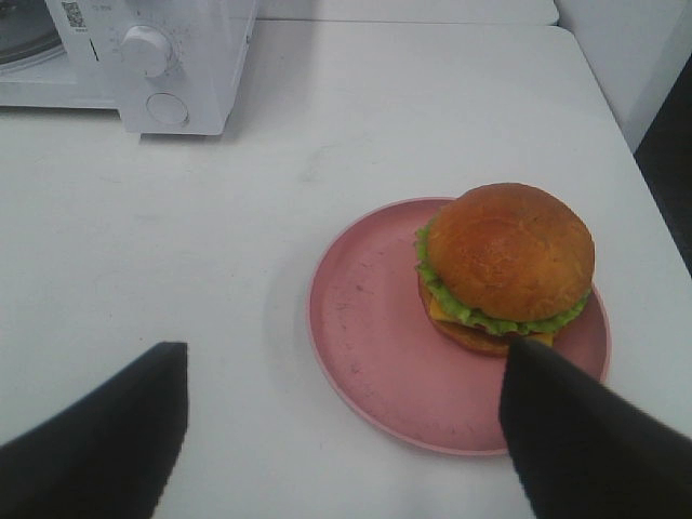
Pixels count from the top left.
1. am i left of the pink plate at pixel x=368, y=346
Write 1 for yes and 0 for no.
1
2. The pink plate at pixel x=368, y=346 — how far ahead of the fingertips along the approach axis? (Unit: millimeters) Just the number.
230
